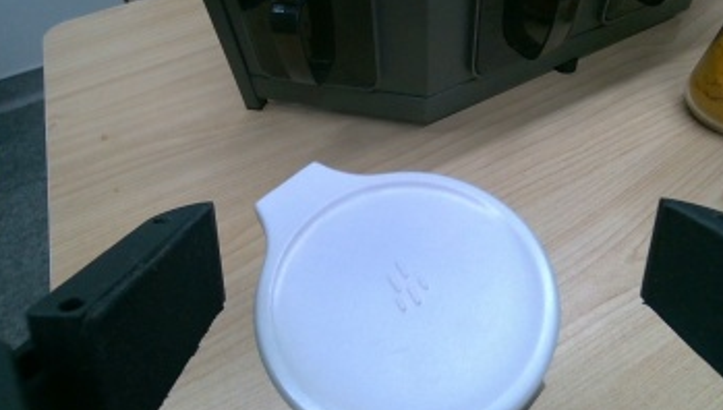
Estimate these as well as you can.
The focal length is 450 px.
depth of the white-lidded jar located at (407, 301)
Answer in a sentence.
The white-lidded jar located at (407, 301) has a depth from the camera of 8.5 cm.
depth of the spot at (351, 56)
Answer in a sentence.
The spot at (351, 56) has a depth from the camera of 26.7 cm.
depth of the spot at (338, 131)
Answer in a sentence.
The spot at (338, 131) has a depth from the camera of 31.6 cm.
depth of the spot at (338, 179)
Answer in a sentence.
The spot at (338, 179) has a depth from the camera of 10.5 cm.
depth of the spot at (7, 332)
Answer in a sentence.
The spot at (7, 332) has a depth from the camera of 95.8 cm.
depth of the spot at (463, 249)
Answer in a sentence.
The spot at (463, 249) has a depth from the camera of 9.0 cm.
